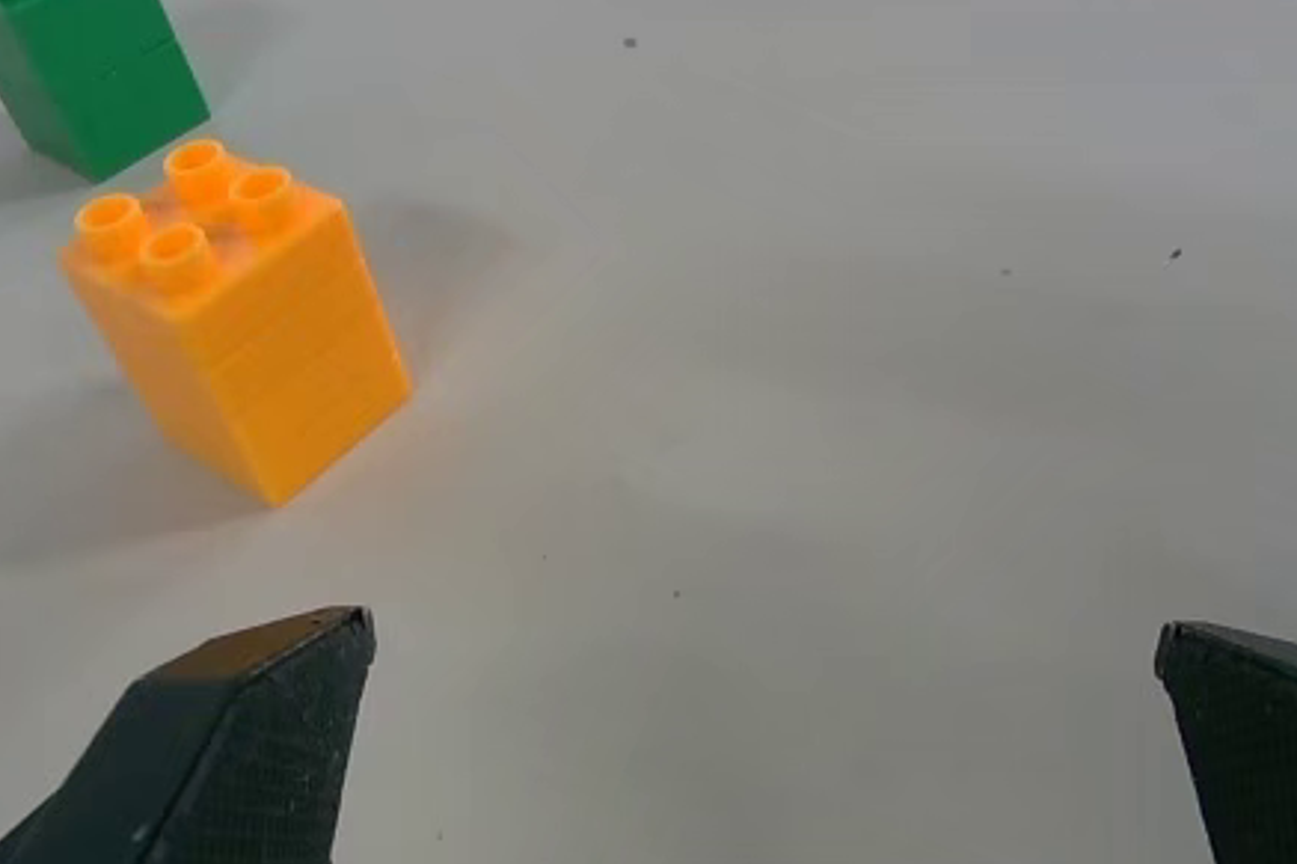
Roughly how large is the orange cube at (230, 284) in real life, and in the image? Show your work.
True size ≈ 4.7 cm
Edge pixels: (166, 179), (337, 457)
Size in the image = sqrt((337 - 166)^2 + (457 - 179)^2) = 326 px
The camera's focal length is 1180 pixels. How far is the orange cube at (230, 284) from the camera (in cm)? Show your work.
Distance from the camera = focal length * true size / size in the image = 1180 * 4.7 / 326 = 17.0 cm
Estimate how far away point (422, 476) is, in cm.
17.8
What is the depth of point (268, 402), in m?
0.170
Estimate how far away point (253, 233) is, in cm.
16.3
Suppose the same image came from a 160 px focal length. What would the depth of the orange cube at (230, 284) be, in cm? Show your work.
Distance from the camera = focal length * true size / size in the image = 160 * 4.7 / 326 = 2.3 cm
